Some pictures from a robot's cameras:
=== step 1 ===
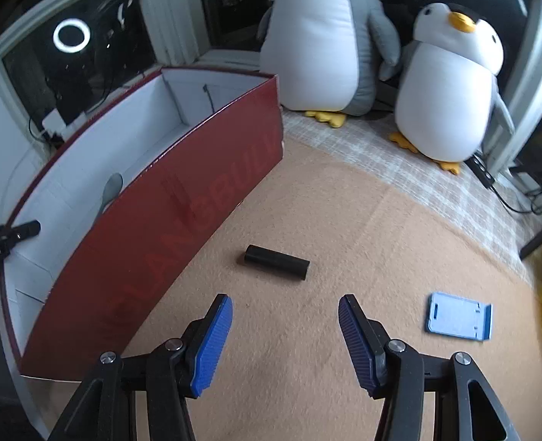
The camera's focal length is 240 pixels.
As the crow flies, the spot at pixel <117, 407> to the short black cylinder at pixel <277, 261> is 152 mm.
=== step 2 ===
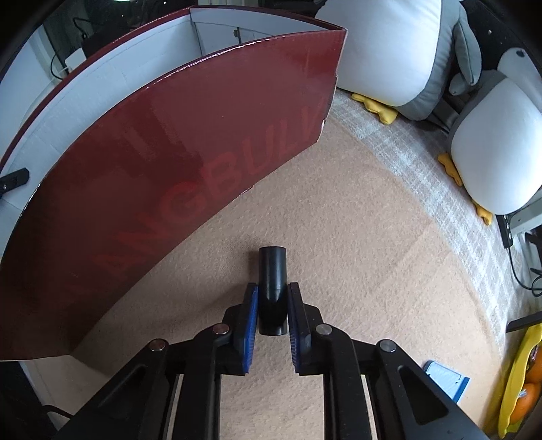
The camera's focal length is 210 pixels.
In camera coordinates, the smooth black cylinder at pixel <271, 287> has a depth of 111 mm.
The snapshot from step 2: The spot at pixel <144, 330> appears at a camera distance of 116 mm.
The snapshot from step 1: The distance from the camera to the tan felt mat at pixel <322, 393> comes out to 136 mm.
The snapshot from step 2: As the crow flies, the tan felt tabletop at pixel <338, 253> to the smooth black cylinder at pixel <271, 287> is 53 mm.
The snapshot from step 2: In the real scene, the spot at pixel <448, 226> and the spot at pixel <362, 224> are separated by 102 mm, point to point.
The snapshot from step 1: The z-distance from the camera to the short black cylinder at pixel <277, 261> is 183 mm.
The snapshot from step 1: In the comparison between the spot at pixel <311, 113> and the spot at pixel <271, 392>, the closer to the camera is the spot at pixel <271, 392>.
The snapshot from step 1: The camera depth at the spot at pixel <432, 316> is 150 mm.
